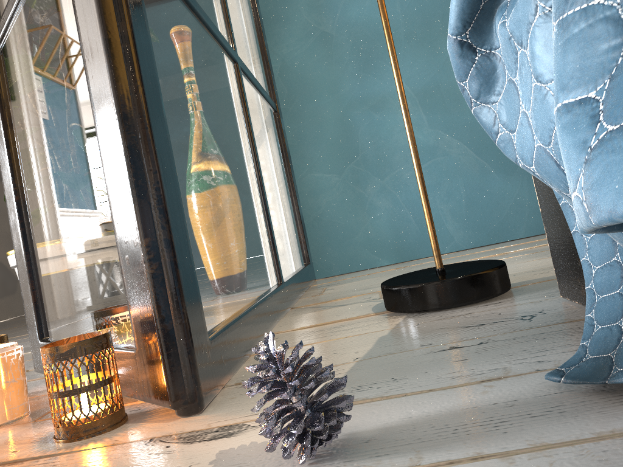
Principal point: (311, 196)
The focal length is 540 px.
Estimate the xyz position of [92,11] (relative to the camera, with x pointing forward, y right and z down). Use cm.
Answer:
(64, -26, -22)

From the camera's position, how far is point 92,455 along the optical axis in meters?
0.53

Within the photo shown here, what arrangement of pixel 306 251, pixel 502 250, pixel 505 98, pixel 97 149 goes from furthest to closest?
pixel 306 251
pixel 502 250
pixel 97 149
pixel 505 98

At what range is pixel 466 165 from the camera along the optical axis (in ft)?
6.34

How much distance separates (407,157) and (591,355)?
60.2 inches

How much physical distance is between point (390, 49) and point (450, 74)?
1.00 metres

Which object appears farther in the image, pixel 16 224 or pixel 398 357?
pixel 16 224

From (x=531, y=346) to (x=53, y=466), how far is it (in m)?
0.51

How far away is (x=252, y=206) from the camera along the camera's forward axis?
117cm

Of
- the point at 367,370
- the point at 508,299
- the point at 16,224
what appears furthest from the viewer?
the point at 16,224

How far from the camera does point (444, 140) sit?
1.95 metres

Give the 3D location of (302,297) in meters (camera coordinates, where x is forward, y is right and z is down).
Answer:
(1.53, -0.03, 0.28)

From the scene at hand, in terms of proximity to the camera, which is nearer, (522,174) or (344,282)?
(344,282)

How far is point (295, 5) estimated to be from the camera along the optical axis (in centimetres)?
202

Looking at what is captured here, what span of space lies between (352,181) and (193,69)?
112cm

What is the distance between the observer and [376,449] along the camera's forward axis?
41 centimetres

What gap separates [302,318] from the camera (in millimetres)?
1108

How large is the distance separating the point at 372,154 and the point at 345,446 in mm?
1593

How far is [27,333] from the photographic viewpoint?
2.28 meters

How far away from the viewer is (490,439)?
1.27ft

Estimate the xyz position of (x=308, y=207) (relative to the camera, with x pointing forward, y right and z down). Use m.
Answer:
(1.98, -0.01, 0.04)

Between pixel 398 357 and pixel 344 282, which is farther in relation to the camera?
pixel 344 282

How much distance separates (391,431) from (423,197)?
2.03ft
